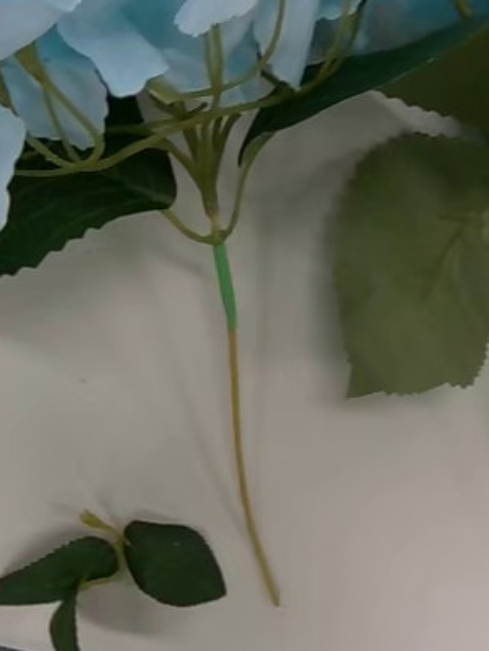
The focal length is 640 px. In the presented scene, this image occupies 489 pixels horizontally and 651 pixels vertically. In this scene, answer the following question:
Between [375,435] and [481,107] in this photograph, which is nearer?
[481,107]

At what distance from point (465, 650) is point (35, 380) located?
0.251 metres

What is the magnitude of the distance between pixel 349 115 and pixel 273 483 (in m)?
0.147

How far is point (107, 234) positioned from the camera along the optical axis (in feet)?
0.758

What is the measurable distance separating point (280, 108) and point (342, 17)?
0.032m

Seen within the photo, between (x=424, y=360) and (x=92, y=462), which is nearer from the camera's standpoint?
(x=424, y=360)

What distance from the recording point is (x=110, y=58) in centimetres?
15.6

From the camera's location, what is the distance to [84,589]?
270 millimetres

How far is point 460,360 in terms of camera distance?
237 mm

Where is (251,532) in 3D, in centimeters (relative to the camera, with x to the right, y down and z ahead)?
(0.3, 9.0, 27.2)

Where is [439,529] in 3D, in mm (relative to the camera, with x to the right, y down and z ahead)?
(91, 95, 285)

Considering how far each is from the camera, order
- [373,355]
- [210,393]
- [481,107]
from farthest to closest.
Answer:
[210,393] → [373,355] → [481,107]

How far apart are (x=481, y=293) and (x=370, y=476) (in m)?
0.091

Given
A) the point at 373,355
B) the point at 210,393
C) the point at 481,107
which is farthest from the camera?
the point at 210,393

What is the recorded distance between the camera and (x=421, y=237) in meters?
0.230

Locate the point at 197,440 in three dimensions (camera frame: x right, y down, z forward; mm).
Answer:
(-19, 47, 257)

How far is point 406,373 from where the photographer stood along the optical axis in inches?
8.91

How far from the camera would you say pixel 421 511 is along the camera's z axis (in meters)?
0.281

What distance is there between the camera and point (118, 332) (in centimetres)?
24.1

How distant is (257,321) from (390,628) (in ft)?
0.570

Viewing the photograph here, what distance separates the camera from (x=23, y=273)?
0.760 ft

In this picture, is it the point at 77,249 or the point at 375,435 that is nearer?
the point at 77,249

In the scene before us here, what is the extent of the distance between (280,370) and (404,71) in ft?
0.384
